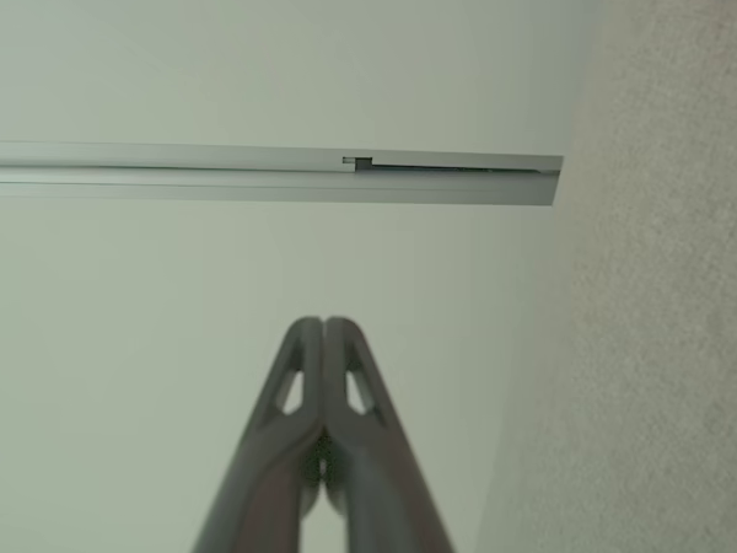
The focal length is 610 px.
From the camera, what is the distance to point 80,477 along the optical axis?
3.287 ft

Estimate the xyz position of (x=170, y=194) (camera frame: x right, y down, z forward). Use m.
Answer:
(-0.242, -0.101, 0.732)

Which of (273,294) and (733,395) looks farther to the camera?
(273,294)

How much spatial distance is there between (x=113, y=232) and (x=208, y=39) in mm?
276

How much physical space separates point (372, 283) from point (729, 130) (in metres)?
0.60

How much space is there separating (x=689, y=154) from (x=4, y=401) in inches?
39.08

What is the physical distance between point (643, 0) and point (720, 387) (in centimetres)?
18.8

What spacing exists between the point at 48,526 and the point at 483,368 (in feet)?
2.80

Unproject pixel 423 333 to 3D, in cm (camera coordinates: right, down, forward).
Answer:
(7.7, 8.0, 85.6)

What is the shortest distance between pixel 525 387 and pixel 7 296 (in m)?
0.71

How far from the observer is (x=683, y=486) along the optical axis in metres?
0.24

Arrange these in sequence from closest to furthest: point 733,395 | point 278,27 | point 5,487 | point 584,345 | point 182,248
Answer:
point 733,395
point 584,345
point 278,27
point 182,248
point 5,487

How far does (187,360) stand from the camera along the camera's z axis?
2.864ft

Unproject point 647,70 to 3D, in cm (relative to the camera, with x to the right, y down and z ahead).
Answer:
(12.8, -9.4, 28.6)

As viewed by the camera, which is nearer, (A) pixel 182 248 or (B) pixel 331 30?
(B) pixel 331 30

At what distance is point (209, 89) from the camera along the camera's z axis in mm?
665

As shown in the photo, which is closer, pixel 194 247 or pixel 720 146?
pixel 720 146

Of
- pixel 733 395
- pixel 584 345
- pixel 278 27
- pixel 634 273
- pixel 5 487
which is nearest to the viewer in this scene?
pixel 733 395

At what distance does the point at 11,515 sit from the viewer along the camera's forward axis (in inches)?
41.43

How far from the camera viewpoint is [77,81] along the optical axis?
656 mm

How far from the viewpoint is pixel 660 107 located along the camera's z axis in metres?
0.27

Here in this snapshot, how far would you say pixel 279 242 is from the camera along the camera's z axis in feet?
2.53

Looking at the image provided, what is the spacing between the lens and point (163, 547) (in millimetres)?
1119
